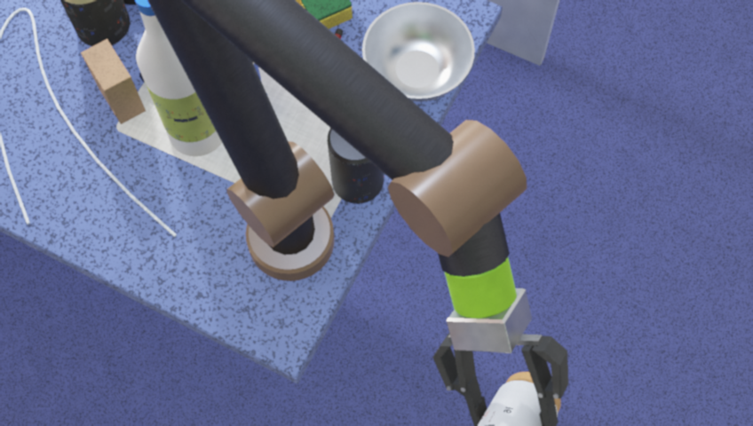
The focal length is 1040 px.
Give me the direct distance from the box at (114, 81) to the bowl at (420, 49). Round it.
About 0.4 m

So how far away from us is the bottle at (173, 90) in this picture? Round it.
About 1.2 m

Could you figure out which of the surface at (511, 235) and the bowl at (420, 49) is farther away?
The surface at (511, 235)

Say the depth of the box at (114, 81). Round it.
About 1.3 m

depth from camera for the surface at (337, 190)
Round it.
About 1.3 m

